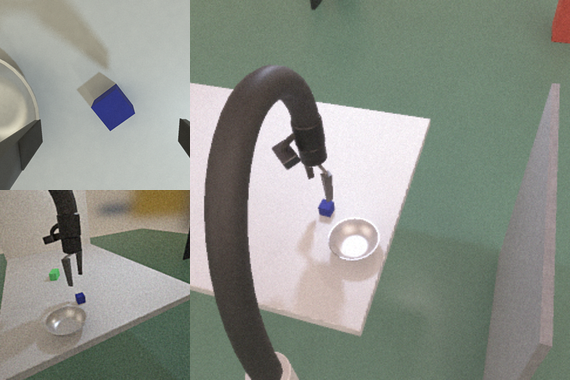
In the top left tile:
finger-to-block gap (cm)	6.3
